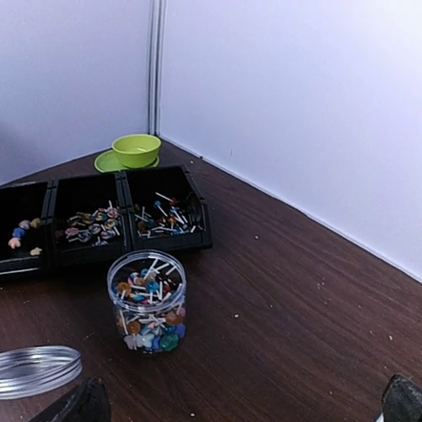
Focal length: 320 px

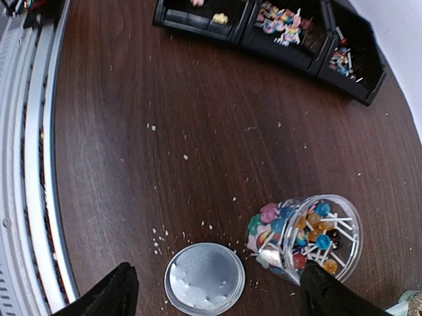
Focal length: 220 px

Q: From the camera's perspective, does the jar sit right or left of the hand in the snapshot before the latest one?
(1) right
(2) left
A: (2) left
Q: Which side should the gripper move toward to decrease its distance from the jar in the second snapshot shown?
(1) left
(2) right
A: (2) right
